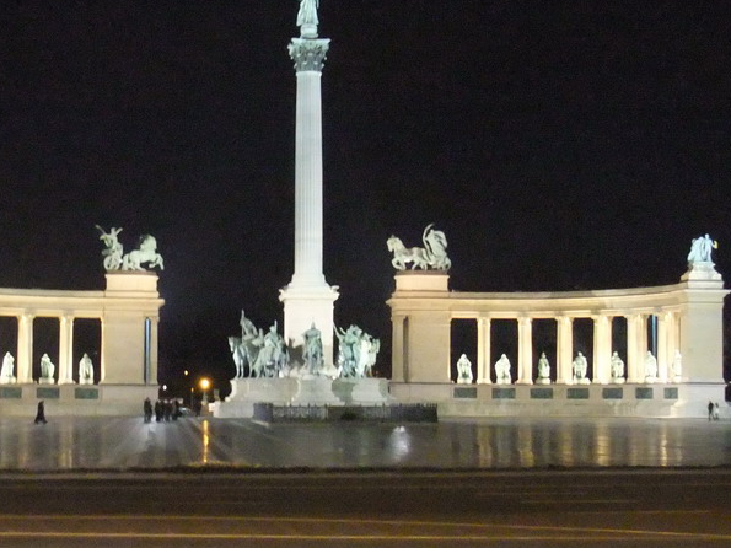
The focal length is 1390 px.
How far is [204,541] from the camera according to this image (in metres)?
18.2

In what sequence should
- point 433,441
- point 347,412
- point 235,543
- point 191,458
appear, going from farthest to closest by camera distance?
point 347,412 > point 433,441 > point 191,458 > point 235,543

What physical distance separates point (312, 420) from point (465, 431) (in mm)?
7584

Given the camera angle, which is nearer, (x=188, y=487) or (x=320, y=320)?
(x=188, y=487)

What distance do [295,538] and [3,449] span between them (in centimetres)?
2425

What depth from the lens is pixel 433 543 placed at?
1825 centimetres

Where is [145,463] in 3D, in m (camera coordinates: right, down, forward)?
(-5.39, 4.66, 34.02)

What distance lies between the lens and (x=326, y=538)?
61.2 feet

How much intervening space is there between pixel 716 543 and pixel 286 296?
51809mm

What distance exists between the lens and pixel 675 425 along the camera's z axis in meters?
65.5

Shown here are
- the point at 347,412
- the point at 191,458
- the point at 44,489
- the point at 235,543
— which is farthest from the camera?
the point at 347,412

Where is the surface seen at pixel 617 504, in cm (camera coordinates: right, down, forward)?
(428, 393, 2412)

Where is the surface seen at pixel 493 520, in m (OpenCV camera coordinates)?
(1.92, 3.72, 21.24)

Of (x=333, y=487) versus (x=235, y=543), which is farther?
(x=333, y=487)

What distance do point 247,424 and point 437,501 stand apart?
125 feet

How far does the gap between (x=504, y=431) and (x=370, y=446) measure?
46.1 ft

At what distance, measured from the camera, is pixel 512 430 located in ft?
190

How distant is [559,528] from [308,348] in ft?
155

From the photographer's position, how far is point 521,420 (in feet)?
242

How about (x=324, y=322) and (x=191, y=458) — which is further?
(x=324, y=322)

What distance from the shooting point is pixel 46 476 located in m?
30.8

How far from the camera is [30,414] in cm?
7892

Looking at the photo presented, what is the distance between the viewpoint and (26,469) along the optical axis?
103 feet
